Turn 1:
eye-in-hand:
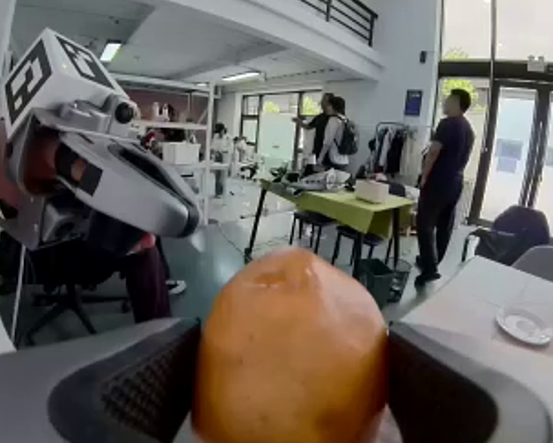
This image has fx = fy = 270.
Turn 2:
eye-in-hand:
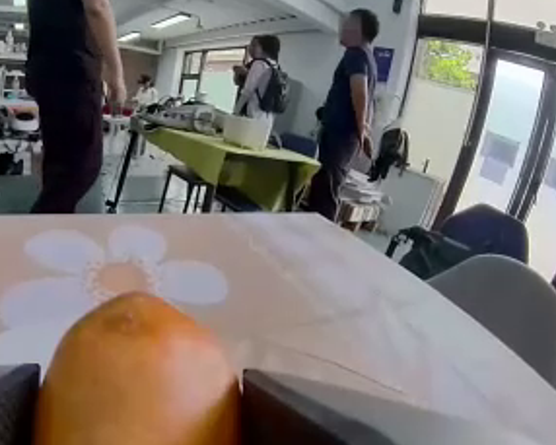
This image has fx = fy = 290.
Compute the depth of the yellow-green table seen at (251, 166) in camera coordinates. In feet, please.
5.5
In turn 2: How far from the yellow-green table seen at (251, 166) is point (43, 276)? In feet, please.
5.1
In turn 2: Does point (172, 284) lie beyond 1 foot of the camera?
nope
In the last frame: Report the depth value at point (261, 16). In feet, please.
15.3
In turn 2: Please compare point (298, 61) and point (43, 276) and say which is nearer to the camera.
point (43, 276)
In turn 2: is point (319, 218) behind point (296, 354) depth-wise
yep
